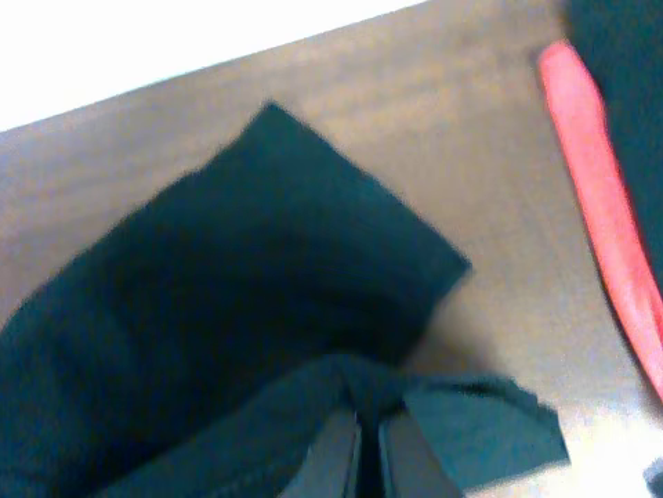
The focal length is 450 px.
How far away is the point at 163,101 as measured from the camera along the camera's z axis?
0.525 metres

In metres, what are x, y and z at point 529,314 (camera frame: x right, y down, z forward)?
(0.163, 0.054, 0.356)

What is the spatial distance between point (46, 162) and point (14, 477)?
33.5cm

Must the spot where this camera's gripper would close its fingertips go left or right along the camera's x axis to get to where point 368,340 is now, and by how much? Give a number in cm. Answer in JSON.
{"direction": "right", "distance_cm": 2.5}

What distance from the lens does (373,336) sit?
1.274 ft

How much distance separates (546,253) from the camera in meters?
0.365

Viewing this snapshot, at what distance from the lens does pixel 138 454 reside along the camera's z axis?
0.414 m

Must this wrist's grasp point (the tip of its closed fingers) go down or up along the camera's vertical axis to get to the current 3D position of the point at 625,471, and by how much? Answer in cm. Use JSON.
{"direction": "down", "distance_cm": 12.8}

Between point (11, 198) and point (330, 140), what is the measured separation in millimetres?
387

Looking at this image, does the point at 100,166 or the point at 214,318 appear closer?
the point at 214,318

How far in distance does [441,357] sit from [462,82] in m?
0.263

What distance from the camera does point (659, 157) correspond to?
1.132ft

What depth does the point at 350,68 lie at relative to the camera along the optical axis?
467 millimetres

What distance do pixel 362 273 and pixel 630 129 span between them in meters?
0.262

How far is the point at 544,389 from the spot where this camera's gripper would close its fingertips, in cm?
30.1

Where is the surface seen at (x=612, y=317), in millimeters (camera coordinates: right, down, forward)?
(223, 55, 337)

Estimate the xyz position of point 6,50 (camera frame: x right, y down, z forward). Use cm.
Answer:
(-32.3, -19.8, 47.1)

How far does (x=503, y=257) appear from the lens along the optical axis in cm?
37.4

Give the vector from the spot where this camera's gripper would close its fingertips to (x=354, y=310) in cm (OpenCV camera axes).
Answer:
(1.3, 2.0, 30.5)

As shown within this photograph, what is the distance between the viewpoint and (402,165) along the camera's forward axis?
1.390 ft

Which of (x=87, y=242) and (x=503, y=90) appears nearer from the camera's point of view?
(x=503, y=90)

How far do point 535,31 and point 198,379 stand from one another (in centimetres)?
46.4

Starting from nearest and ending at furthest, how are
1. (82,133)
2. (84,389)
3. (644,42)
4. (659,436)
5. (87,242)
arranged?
(659,436), (644,42), (84,389), (87,242), (82,133)

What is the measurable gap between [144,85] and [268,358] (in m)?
0.355

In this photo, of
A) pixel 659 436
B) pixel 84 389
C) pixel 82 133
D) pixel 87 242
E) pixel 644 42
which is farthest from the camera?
pixel 82 133

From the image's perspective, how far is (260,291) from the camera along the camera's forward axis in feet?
1.410

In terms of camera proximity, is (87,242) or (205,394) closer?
(205,394)
